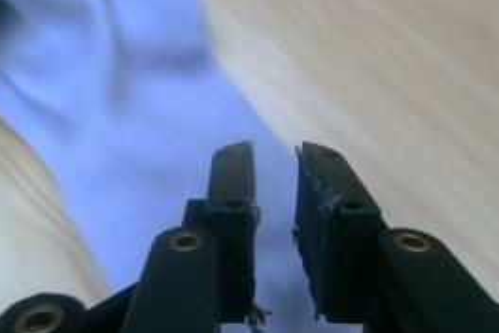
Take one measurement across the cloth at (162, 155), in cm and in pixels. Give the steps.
Actual size: about 8.1 cm
Edge pixels: (74, 218), (244, 98)
Apparent size = sqrt((244 - 74)^2 + (218 - 98)^2) = 208 px
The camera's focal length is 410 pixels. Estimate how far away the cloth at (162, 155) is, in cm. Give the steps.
Depth = focal length * actual size / apparent size = 410 * 8.1 / 208 = 16.0 cm
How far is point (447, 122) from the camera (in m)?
0.176
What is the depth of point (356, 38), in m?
0.190
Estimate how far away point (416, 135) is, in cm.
17.2
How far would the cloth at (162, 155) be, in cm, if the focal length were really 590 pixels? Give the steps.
Depth = focal length * actual size / apparent size = 590 * 8.1 / 208 = 23.0 cm
